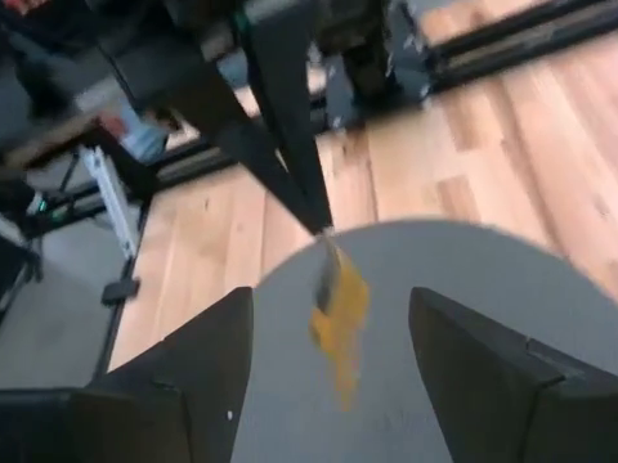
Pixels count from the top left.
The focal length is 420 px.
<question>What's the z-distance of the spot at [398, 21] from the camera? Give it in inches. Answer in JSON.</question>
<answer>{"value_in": 22.3}</answer>
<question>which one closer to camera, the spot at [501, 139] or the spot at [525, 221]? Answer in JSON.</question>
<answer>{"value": "spot at [525, 221]"}</answer>
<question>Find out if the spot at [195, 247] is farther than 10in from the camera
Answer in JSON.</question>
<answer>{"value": true}</answer>
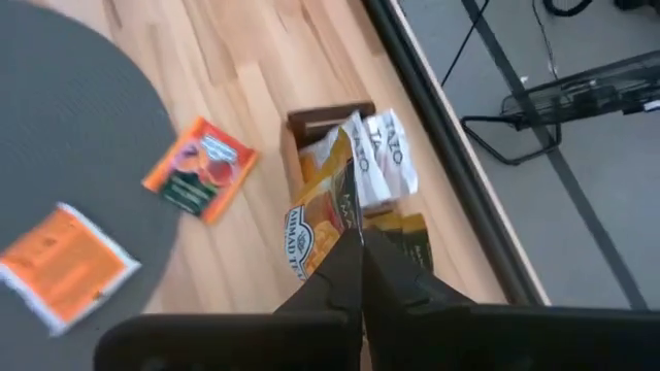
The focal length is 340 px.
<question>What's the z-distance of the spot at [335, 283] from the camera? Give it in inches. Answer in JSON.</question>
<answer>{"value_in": 2.7}</answer>
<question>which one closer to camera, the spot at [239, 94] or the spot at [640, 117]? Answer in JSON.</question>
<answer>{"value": "spot at [239, 94]"}</answer>
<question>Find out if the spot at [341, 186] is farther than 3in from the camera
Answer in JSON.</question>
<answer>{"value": true}</answer>
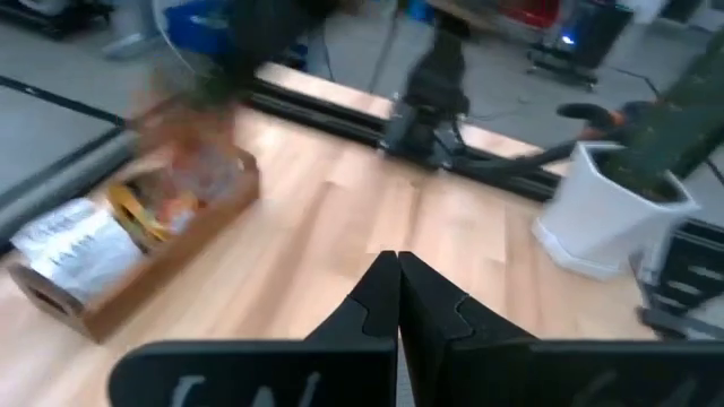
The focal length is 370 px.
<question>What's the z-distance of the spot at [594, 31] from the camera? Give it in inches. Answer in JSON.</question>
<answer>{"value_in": 129.5}</answer>
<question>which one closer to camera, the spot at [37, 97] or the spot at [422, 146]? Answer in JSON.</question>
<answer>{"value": "spot at [422, 146]"}</answer>
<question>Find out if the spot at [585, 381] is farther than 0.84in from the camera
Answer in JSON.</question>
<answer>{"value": true}</answer>
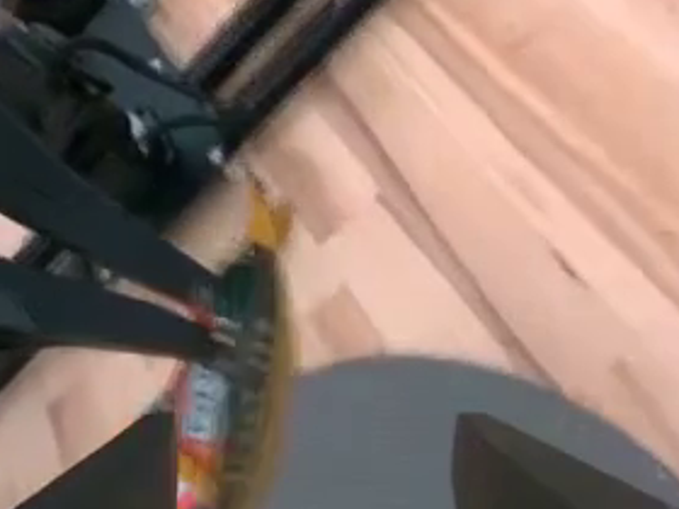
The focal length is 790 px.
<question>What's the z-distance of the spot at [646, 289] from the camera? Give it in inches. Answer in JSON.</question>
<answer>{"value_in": 14.2}</answer>
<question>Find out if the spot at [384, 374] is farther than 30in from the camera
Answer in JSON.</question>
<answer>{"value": false}</answer>
